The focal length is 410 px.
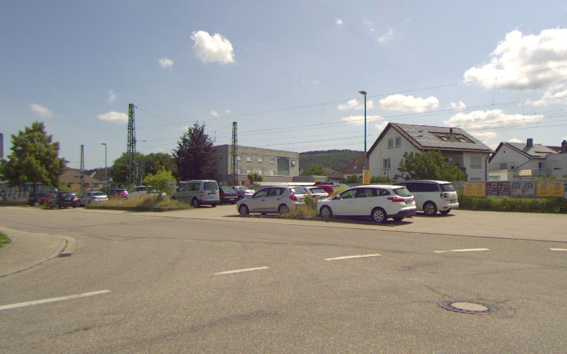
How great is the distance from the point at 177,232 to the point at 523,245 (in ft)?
34.2

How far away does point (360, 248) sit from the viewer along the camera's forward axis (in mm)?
9864

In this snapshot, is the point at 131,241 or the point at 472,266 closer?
the point at 472,266

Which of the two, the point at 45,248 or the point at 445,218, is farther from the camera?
the point at 445,218

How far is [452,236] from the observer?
1172 cm

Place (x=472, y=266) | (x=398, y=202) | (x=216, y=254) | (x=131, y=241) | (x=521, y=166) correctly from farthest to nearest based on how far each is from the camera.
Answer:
(x=521, y=166) → (x=398, y=202) → (x=131, y=241) → (x=216, y=254) → (x=472, y=266)

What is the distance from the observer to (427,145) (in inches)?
1855

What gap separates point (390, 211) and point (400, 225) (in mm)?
1821

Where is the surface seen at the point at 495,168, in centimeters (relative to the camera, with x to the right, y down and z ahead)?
(3330, -136, 6315)

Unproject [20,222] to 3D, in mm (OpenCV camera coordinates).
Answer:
(-11815, 1975, 19060)

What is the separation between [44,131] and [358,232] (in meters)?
51.1

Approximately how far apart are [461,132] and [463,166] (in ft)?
38.1

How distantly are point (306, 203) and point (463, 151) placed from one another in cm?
4144

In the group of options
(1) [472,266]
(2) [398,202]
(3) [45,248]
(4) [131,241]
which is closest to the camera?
(1) [472,266]

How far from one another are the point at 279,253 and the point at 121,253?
3.82 meters

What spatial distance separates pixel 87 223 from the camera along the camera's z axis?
1783 cm

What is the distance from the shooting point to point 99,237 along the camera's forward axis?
43.7 feet

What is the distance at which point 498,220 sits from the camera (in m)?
15.1

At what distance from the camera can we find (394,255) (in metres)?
8.97

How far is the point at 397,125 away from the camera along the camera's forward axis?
180 ft

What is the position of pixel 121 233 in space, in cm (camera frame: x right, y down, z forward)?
(-553, 186, 1435)

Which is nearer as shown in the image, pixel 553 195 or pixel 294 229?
pixel 294 229

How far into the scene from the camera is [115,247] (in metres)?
11.1
